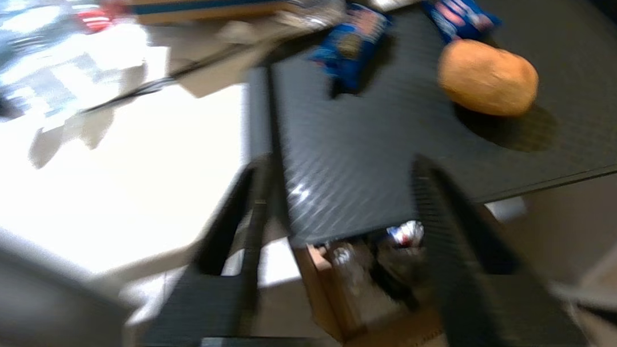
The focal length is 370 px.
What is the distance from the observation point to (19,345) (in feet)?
1.015

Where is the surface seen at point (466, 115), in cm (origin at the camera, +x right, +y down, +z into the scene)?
(15.4, -5.6, 35.8)

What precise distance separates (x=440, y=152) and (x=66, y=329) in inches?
15.14

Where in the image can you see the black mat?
[378,156]

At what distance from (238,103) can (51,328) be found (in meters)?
0.324

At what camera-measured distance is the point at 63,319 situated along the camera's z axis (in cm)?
33.7

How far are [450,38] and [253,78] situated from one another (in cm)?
23.8

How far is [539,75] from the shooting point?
35.8 cm

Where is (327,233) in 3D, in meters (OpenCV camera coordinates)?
(0.017, 0.054, 0.335)

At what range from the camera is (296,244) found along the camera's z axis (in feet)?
1.102

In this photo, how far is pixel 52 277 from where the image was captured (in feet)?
1.105

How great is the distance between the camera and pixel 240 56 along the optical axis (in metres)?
0.553

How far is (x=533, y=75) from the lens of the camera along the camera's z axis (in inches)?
11.84

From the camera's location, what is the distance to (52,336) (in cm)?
32.8

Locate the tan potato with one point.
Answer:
(487, 76)
